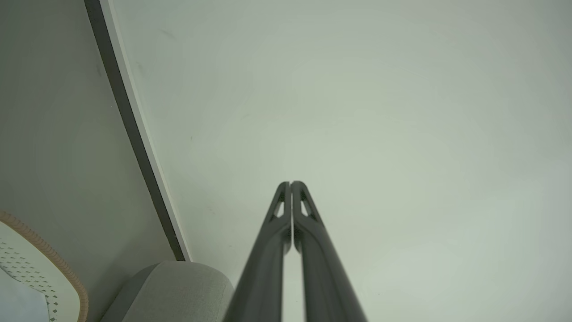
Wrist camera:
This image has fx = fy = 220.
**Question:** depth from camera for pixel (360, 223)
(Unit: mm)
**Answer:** 810 mm.

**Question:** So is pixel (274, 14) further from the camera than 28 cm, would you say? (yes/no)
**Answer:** Yes.

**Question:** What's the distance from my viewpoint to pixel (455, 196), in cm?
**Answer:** 73.6 cm.

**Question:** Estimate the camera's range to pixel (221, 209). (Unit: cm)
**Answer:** 79.1 cm.

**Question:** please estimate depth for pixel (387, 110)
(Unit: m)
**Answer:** 0.602 m.

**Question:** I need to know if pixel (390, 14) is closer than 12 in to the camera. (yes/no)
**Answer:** No.

